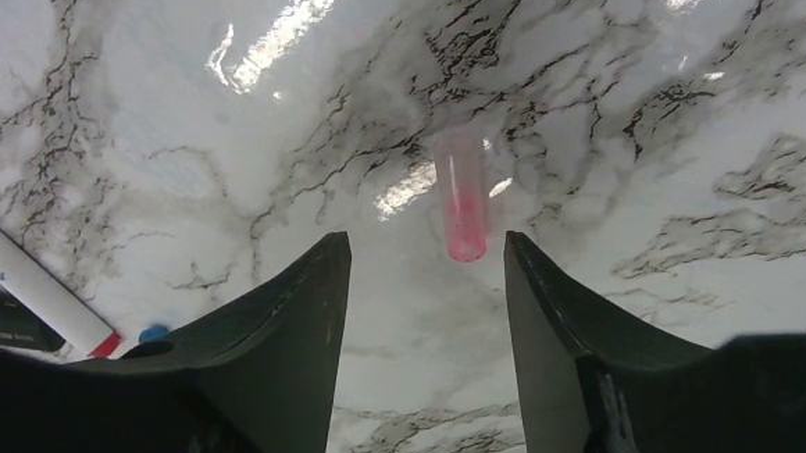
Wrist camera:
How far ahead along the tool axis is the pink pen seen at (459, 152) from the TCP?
about 2.9 cm

